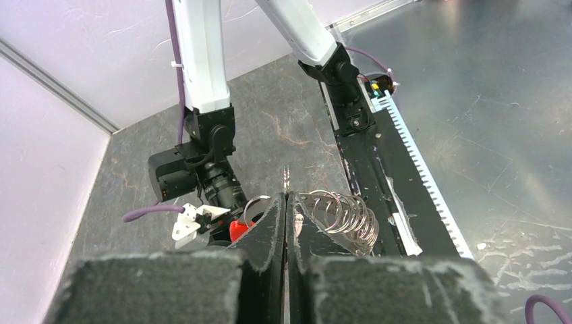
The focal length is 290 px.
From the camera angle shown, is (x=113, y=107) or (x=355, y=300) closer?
(x=355, y=300)

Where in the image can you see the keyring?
(336, 212)

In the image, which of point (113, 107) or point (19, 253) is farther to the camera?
point (113, 107)

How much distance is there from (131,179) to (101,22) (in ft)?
1.340

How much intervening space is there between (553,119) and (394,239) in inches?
12.08

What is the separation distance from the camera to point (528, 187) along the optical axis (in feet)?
1.331

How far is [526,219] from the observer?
387 mm

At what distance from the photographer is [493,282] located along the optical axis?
0.364m

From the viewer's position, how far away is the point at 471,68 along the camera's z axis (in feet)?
1.822

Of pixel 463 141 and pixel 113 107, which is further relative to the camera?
pixel 113 107

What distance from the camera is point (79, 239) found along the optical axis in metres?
0.727

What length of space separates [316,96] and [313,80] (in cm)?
5.9

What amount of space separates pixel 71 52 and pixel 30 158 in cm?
30.0

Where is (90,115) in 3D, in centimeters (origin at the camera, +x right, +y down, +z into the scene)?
(-64.3, -15.3, 92.6)

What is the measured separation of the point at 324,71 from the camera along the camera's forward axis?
0.511 metres

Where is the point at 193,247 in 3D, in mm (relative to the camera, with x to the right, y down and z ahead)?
(-125, 109, 376)

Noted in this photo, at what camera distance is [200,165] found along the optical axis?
432 mm

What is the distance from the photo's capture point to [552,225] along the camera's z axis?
0.373 m
